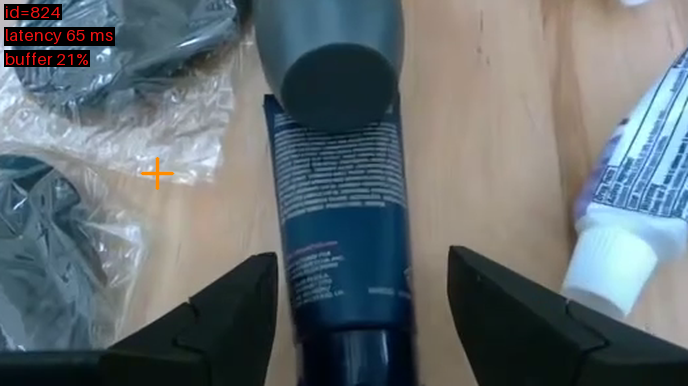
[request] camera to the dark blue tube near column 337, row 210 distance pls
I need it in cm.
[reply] 10.4
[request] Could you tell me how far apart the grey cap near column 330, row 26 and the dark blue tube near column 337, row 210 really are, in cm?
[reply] 4.3
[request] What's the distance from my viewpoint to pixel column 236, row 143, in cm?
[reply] 13.4
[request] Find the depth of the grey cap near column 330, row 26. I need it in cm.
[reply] 9.9
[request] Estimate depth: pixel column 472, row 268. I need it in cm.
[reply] 9.3
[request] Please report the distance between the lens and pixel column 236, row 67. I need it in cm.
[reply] 14.6
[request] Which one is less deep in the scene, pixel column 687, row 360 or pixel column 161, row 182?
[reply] pixel column 687, row 360
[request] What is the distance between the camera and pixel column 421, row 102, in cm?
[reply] 14.0
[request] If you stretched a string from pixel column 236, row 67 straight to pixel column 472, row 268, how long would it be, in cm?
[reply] 10.3
